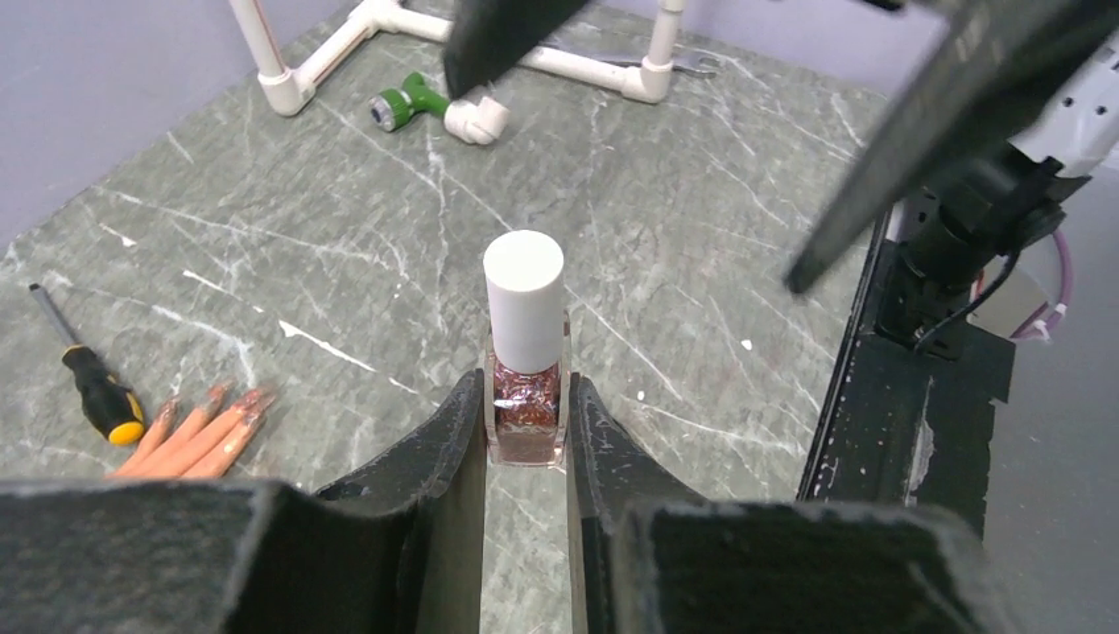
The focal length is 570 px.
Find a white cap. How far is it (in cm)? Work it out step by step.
Position in the image: (523, 260)
Opposite edges: (488, 301), (562, 301)
Size in the image = 562 - 488 = 74 px
Physical size ≈ 1.4 cm
Distance from the camera = focal length * physical size / size in the image = 570 * 1.4 / 74 = 10.8 cm
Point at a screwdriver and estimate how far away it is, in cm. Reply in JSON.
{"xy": [110, 406], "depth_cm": 40.6}
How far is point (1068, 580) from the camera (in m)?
0.39
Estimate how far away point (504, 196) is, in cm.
57.0
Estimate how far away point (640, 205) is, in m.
0.57
